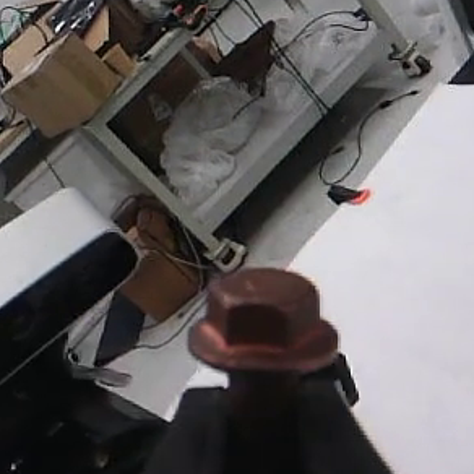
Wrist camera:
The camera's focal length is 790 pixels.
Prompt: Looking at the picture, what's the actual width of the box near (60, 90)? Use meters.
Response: about 0.254m

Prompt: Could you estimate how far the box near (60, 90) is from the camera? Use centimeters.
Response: about 202.7cm

